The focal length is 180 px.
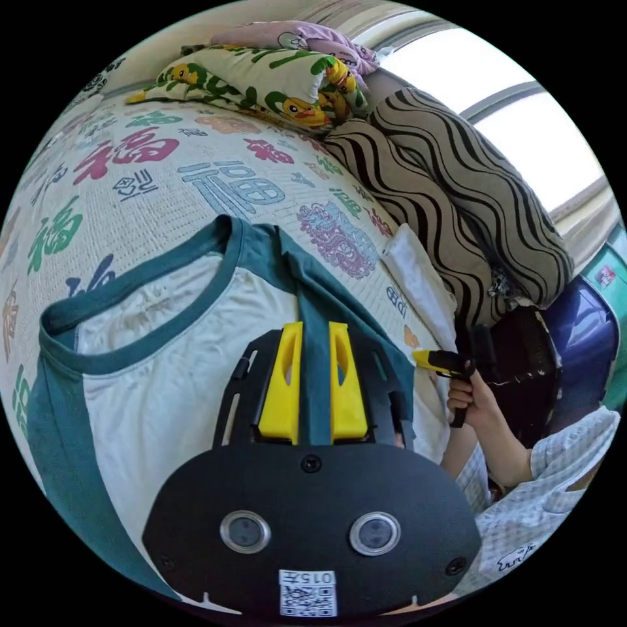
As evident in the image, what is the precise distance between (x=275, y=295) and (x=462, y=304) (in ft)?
2.319

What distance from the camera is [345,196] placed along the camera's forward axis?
40.5 centimetres

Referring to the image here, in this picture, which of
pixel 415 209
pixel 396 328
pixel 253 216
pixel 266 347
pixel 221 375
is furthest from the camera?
pixel 415 209

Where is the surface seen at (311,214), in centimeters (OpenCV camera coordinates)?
(-0.6, -17.9, 28.4)

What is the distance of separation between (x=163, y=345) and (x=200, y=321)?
0.038 m

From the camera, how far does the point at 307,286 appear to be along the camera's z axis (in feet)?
0.653

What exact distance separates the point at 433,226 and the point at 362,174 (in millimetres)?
307

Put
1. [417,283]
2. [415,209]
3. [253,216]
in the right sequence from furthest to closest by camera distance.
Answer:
1. [415,209]
2. [417,283]
3. [253,216]

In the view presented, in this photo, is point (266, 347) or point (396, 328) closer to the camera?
point (266, 347)

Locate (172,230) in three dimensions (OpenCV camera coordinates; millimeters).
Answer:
(-149, -93, 144)

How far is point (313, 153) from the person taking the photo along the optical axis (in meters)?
0.436

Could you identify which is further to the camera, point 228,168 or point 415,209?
point 415,209

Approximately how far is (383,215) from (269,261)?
1.672 ft

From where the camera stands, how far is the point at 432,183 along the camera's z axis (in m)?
0.446

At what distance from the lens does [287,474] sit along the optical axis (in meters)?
0.042

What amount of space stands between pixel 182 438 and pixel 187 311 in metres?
0.102

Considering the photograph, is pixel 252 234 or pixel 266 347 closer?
pixel 266 347

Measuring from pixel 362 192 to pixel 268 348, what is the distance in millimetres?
622

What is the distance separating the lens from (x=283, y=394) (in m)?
0.073

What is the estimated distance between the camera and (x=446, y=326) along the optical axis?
40.8cm

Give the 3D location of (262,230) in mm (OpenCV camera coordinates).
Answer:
(-62, -103, 194)

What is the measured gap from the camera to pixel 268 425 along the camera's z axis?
0.061 metres

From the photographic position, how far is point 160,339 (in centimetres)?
11.3
